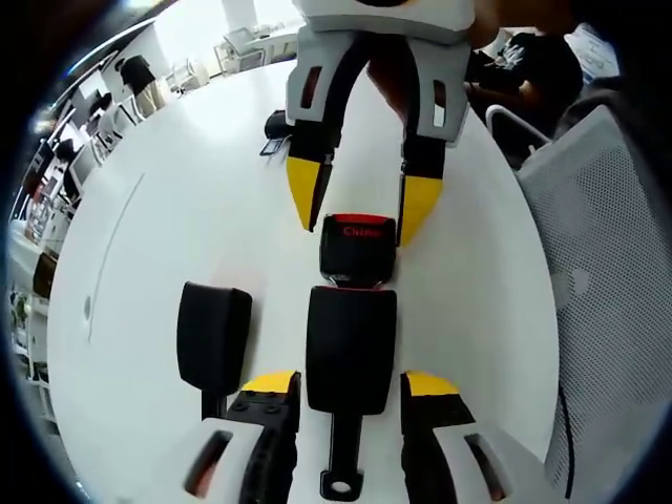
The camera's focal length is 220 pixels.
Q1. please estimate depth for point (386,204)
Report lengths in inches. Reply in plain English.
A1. From the lens, point (386,204) is about 7.2 inches away.

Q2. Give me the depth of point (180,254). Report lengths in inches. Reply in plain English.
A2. In camera coordinates, point (180,254) has a depth of 6.8 inches.

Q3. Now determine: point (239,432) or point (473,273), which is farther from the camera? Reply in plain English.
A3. From the camera's viewpoint, the farther of point (239,432) and point (473,273) is point (473,273).

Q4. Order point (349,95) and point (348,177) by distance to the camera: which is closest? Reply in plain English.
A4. From the camera's viewpoint, the closer of point (349,95) and point (348,177) is point (349,95).

